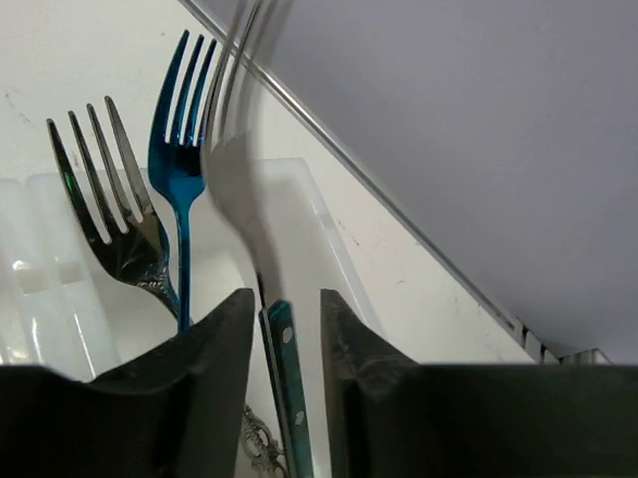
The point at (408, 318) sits 0.325 meters from the camera.
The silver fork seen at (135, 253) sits 0.151 meters from the camera.
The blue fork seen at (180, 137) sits 0.154 meters from the camera.
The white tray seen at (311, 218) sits 0.203 meters from the camera.
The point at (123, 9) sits 0.293 meters from the camera.
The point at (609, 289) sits 0.412 meters from the camera.
